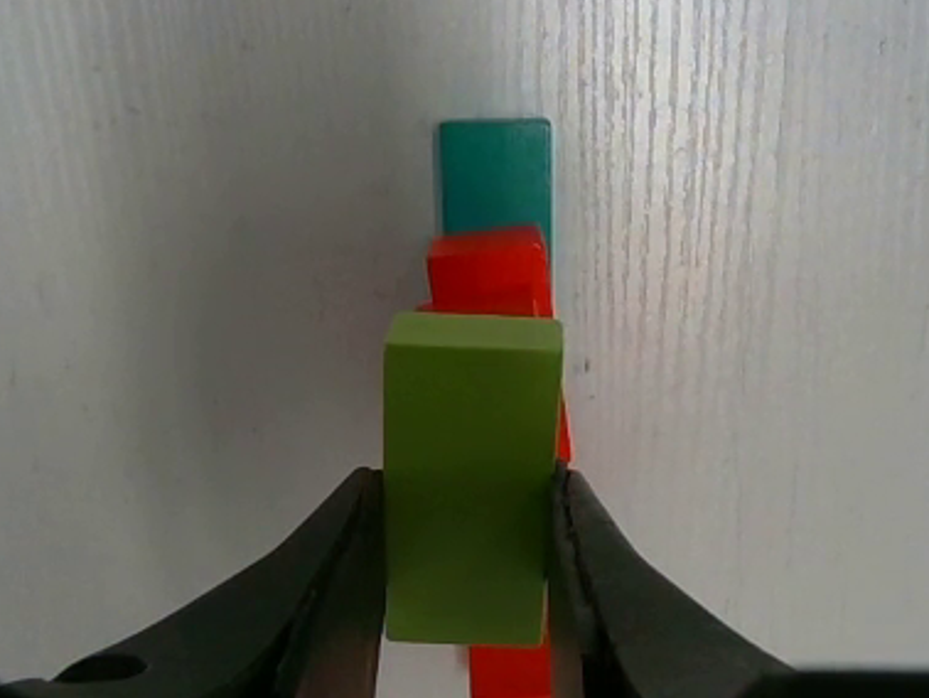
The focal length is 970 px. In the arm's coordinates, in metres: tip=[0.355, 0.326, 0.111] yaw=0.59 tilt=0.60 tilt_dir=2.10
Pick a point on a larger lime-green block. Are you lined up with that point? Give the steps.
Larger lime-green block: pixel (470, 379)
Where the gripper would land if it went straight down: (471, 490)
Error right in the picture: about 0.001 m
Error up in the picture: about 0.021 m
Picture right, in the arm's axes = (cos(yaw), sin(yaw)) = (cos(0.59), sin(0.59)) = (0.831, 0.556)
Picture up, in the arm's axes = (-sin(yaw), cos(yaw)) = (-0.556, 0.831)
Move = error right * picture right + error up * picture up = 0.001 * (0.831, 0.556) + 0.021 * (-0.556, 0.831) = (-0.011, 0.018) m
New position = tip + move = (0.355, 0.326) + (-0.011, 0.018) = (0.344, 0.344) m
Distance to move = sqrt((-0.011)^2 + 0.018^2) = 0.021 m
Lined up (within 0.02 m)? 0.021 >= 0.02, so no
